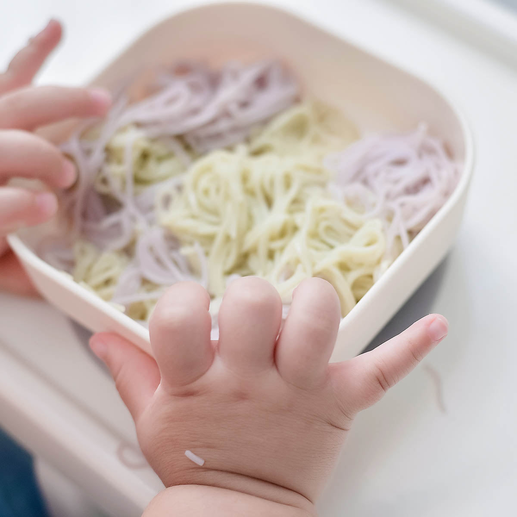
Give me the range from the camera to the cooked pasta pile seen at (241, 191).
30.9 cm

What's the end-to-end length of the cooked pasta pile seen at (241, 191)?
13.5 cm

